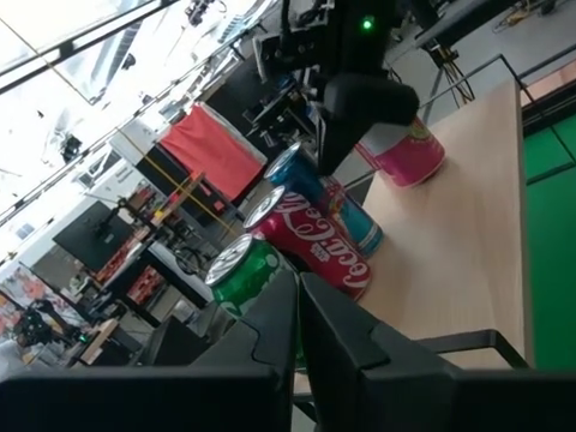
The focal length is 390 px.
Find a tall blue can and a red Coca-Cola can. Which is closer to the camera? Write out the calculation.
Tall blue can: pixel (291, 172), depth ≈ 37.8 cm
Red Coca-Cola can: pixel (286, 221), depth ≈ 33.8 cm
Depths: 33.8 < 37.8
Closer: red Coca-Cola can
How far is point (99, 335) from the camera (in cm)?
262.0
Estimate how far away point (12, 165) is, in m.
4.100
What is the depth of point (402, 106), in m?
0.267
